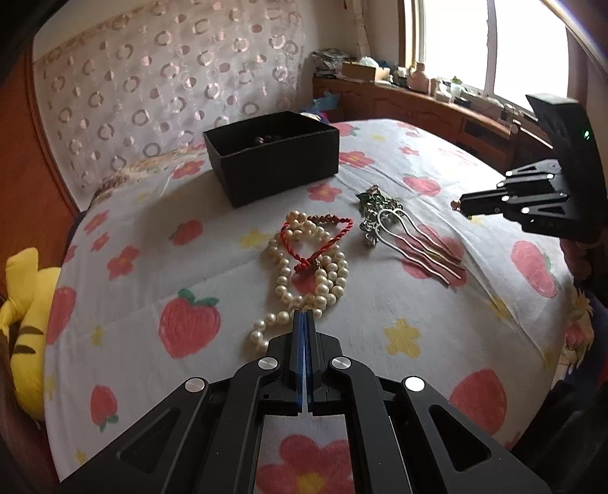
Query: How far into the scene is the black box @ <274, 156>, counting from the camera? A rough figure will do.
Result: The camera is 0.21 m from the black box @ <274, 156>.
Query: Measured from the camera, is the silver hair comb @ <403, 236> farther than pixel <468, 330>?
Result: Yes.
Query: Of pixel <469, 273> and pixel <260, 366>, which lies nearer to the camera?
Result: Should be pixel <260, 366>.
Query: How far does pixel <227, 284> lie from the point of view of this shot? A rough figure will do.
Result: Looks like 0.17 m.
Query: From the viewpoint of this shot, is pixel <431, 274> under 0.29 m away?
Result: Yes.
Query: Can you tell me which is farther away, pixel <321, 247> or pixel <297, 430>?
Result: pixel <321, 247>
